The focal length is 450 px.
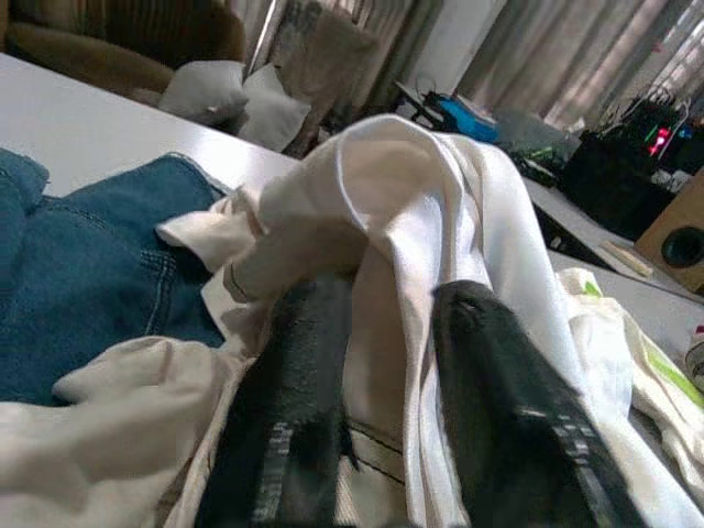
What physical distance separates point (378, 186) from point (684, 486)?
421 millimetres

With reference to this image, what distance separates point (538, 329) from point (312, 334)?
0.078 m

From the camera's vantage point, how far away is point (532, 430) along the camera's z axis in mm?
61

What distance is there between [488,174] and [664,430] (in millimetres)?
415

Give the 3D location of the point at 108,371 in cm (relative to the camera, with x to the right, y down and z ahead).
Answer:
(-8.5, 3.5, 15.3)

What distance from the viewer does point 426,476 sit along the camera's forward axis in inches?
3.58

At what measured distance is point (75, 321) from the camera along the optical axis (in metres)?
0.179

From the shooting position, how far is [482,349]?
73mm

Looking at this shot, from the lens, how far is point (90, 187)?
29.8 cm

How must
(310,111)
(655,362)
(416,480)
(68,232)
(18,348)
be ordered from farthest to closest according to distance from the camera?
(310,111), (655,362), (68,232), (18,348), (416,480)

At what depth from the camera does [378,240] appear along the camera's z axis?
11.6 cm

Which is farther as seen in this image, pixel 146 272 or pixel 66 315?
pixel 146 272

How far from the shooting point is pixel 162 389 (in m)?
0.149

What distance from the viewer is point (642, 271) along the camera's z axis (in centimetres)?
99.0

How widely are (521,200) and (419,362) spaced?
0.249 ft

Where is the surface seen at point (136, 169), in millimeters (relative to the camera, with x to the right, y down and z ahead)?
(-166, -74, 336)

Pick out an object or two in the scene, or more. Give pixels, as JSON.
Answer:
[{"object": "white cloth", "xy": [391, 331]}]

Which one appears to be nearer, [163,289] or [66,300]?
[66,300]
